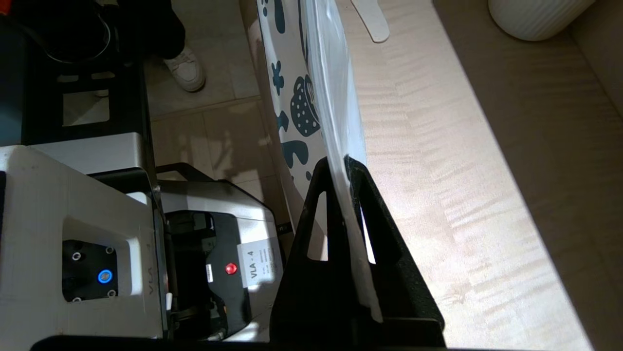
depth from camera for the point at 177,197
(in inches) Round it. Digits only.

31

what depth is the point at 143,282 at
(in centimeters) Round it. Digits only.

35

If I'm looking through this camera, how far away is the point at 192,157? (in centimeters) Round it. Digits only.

110

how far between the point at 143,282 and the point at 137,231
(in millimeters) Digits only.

59

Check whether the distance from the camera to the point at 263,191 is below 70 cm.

no

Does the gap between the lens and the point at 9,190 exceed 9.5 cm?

yes

